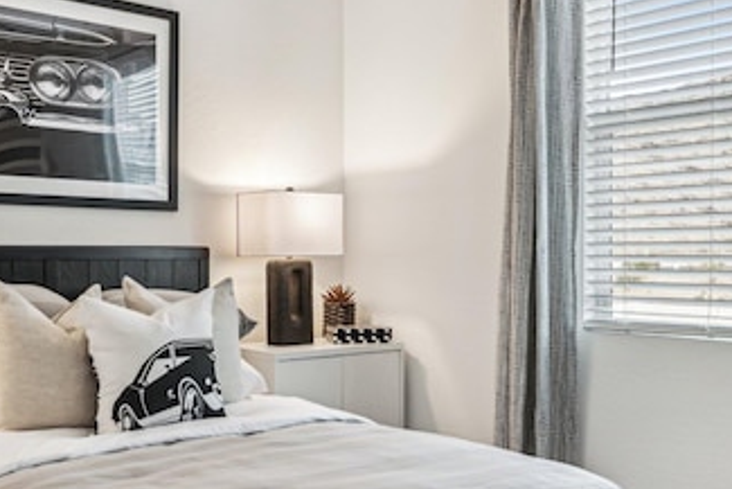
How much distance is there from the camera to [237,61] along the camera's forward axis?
394 cm

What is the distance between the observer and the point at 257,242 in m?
3.73

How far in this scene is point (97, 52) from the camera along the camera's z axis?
339 centimetres

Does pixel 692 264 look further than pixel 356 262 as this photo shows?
No

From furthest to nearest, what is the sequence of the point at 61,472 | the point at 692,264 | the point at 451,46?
1. the point at 451,46
2. the point at 692,264
3. the point at 61,472

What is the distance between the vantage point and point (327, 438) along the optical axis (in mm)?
2522

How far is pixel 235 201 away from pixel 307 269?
43cm

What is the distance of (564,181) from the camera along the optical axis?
342 cm

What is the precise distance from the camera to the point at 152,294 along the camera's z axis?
313 centimetres

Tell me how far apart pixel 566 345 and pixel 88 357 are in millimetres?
1740

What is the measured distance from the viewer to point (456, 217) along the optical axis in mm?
3903

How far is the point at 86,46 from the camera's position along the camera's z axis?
11.0ft

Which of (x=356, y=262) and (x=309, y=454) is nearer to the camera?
(x=309, y=454)

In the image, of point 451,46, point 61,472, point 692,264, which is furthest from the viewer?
point 451,46

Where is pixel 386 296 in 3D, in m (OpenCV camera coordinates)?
(0.08, 0.23, 4.19)

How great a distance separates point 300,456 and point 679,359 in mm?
1512

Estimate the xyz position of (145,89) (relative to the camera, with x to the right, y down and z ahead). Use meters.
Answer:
(-0.88, -0.62, 3.55)

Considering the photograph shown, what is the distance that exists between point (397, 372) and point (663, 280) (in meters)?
1.23

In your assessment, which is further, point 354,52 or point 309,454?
point 354,52

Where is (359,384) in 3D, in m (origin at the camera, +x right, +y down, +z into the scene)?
(-0.04, 0.58, 3.86)

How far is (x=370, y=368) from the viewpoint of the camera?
391 cm

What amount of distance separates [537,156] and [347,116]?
1177 mm

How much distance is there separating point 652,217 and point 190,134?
1.80m
